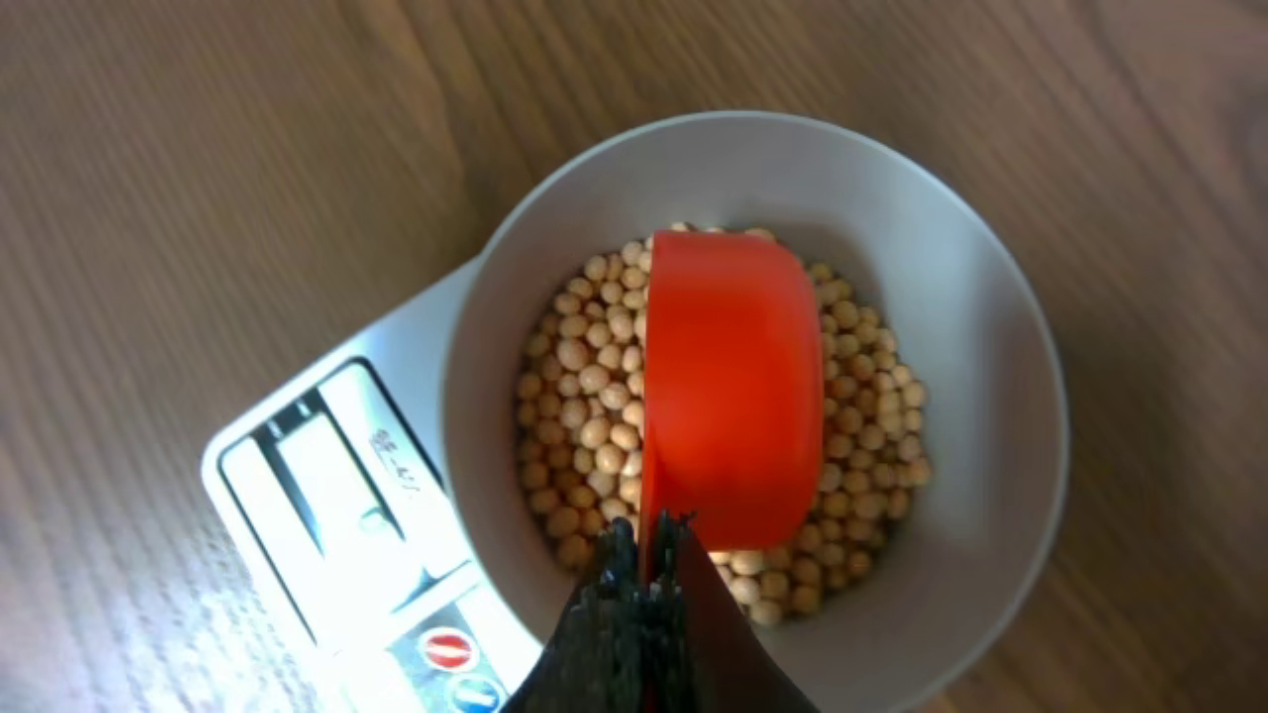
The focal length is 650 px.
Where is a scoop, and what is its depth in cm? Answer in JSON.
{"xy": [734, 397], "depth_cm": 10.3}
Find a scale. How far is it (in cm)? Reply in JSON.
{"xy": [323, 464], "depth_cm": 18.4}
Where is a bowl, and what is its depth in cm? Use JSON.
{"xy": [738, 169], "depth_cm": 14.7}
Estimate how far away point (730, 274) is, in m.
0.112
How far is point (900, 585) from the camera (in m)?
0.138
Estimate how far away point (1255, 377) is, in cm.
20.9
